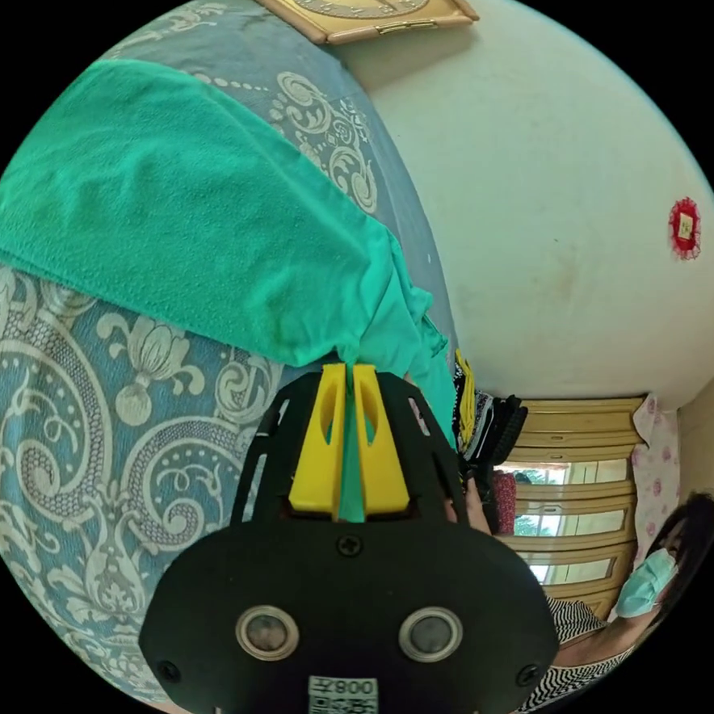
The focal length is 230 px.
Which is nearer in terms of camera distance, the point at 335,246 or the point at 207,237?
the point at 207,237

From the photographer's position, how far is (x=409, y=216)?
1.546 ft

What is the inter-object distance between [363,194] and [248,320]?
279mm

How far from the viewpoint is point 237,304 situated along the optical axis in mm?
129

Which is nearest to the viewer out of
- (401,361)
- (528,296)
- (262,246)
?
(262,246)

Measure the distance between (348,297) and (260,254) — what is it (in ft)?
0.36

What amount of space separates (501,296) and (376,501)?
1030mm

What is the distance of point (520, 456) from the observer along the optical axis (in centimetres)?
135.1

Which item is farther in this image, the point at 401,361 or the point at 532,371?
the point at 532,371

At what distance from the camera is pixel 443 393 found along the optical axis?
69.4cm

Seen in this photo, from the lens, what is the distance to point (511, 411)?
1160 millimetres

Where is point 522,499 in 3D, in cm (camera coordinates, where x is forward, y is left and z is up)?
(122.6, -128.0, -104.3)

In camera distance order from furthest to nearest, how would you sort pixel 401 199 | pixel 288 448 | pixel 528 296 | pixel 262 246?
pixel 528 296, pixel 401 199, pixel 262 246, pixel 288 448

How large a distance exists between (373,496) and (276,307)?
14.1 centimetres

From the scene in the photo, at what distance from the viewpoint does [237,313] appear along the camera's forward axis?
5.11 inches

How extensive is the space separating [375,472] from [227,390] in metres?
0.11

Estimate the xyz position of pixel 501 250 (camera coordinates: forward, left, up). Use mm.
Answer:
(660, -504, 379)

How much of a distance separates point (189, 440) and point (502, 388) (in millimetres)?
1860

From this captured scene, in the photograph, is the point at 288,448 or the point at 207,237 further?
the point at 207,237

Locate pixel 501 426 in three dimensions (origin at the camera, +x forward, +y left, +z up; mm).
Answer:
(1155, -865, -398)

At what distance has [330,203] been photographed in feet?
0.68

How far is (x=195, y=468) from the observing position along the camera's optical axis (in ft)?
0.33

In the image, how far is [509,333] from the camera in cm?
101.8
